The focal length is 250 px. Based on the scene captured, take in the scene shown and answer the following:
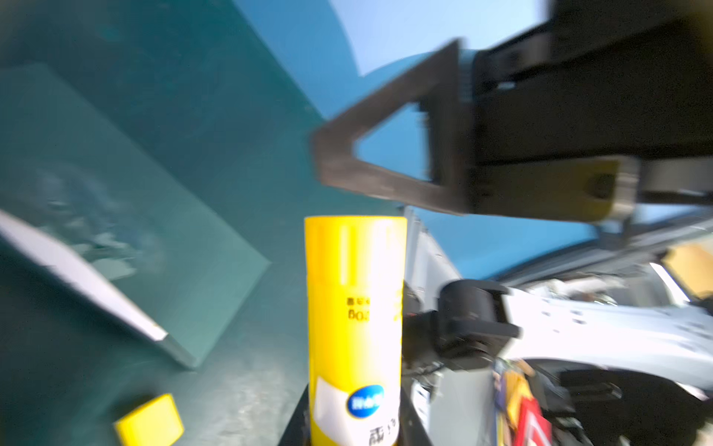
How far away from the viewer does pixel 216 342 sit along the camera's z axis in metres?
0.200

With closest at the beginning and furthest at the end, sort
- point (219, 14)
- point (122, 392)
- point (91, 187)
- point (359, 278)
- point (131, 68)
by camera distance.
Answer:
point (359, 278)
point (122, 392)
point (91, 187)
point (131, 68)
point (219, 14)

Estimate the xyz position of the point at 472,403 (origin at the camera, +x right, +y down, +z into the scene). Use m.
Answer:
(0.219, 0.282, 0.454)

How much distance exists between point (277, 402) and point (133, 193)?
0.199 meters

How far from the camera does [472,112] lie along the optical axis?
0.350 feet

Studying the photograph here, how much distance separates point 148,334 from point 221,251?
0.257ft

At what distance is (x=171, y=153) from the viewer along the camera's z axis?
230 millimetres

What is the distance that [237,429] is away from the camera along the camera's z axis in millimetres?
189

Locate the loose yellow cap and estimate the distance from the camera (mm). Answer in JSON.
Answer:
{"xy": [149, 420], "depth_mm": 149}

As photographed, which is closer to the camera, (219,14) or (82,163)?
(82,163)

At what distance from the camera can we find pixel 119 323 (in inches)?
6.47

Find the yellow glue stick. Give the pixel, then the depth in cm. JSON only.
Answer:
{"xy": [354, 309], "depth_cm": 6.1}

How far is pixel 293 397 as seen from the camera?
0.748ft

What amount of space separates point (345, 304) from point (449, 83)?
3.53 inches

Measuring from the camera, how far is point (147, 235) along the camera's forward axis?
7.62 inches

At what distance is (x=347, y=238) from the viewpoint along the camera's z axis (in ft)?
0.199

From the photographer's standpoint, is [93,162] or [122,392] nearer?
[122,392]

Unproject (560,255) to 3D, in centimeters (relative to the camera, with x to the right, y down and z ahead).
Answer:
(43.8, 3.4, 52.4)

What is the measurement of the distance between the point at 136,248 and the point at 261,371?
13.5 centimetres
